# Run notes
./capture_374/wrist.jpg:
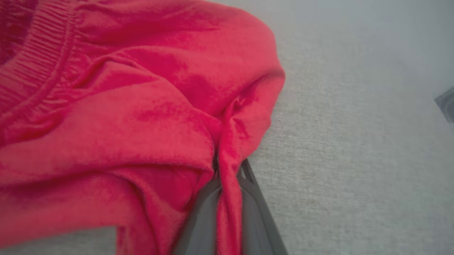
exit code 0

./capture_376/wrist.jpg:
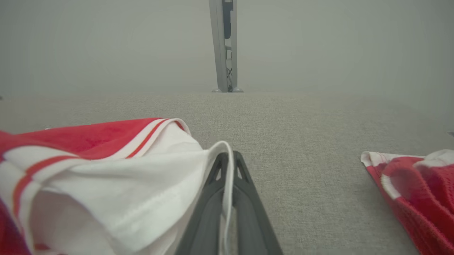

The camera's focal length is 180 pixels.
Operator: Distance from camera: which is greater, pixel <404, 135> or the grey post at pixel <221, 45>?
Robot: grey post at pixel <221, 45>
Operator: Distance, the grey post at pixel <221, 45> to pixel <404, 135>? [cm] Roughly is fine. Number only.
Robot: 50
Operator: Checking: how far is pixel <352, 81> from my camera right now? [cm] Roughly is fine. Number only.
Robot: 57
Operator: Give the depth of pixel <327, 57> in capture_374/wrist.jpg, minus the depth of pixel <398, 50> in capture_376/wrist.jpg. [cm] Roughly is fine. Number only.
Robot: -32
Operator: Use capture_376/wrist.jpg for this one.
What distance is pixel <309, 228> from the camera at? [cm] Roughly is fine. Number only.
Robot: 14
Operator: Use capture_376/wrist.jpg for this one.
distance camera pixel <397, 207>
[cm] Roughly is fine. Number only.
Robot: 14
